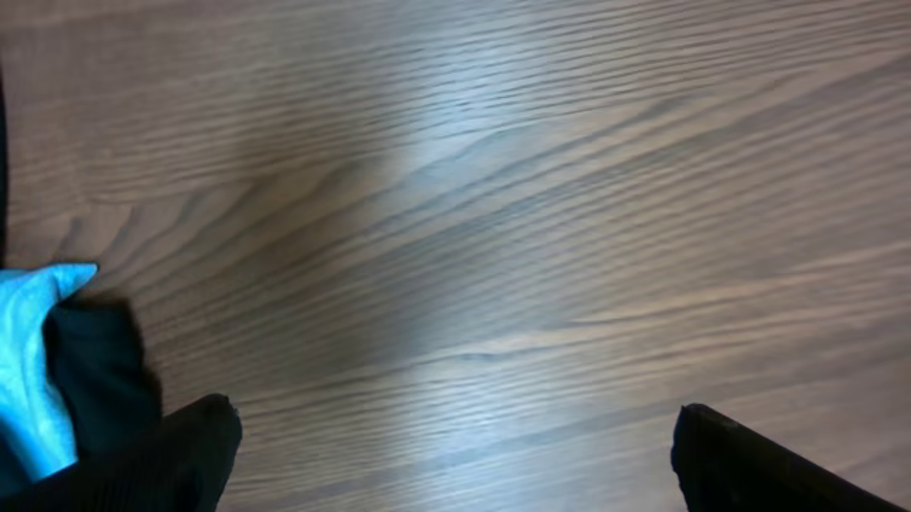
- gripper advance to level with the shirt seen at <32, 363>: 10.9 centimeters
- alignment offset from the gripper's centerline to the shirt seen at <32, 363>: left by 21.0 centimeters; down by 7.4 centimeters
